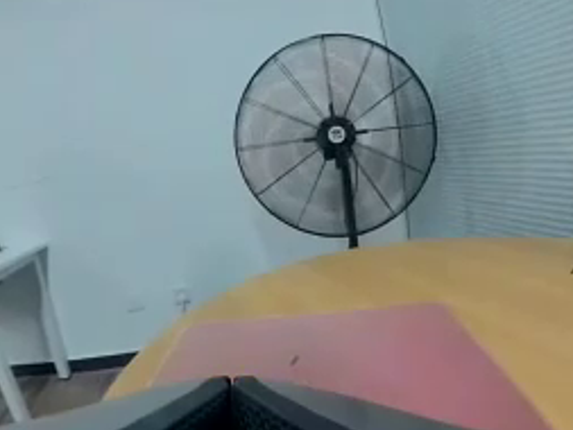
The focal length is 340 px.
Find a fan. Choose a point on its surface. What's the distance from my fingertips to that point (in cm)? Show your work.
Where the fingertips would meet: at (219, 371), depth ≈ 10.7 cm
Fan: at (338, 118), depth ≈ 122.2 cm
Ahead = object depth − fingertip depth = 122.2 − 10.7 = 111.5 cm
Right of the fingertips ≈ 36.9 cm
Down from the fingertips ≈ -39.7 cm
Straight-line distance = √(ahead² + right² + down²) = √(111.5² + 36.9² + (-39.7)²) = 124.0 cm
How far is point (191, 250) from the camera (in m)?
1.634
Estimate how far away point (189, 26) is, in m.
1.506
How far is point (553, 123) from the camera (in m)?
0.684
